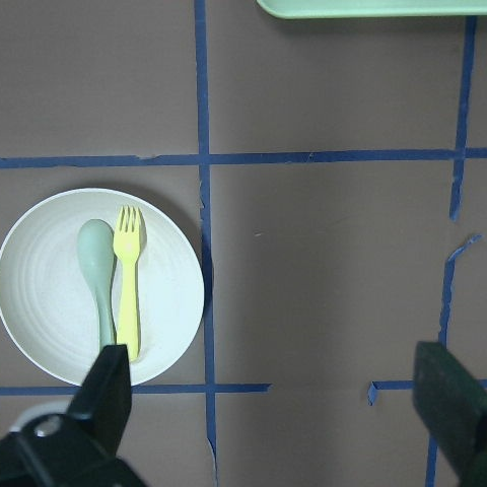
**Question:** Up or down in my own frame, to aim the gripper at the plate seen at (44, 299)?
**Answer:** Down.

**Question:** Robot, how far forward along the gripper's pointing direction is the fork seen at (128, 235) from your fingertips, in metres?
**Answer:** Approx. 0.283 metres.

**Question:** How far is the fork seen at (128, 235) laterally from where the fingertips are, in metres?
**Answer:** 0.119 metres left.

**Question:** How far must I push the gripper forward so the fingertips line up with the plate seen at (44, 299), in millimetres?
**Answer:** Approx. 299 millimetres.

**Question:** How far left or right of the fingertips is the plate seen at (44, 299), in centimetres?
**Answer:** 21.0 centimetres left.

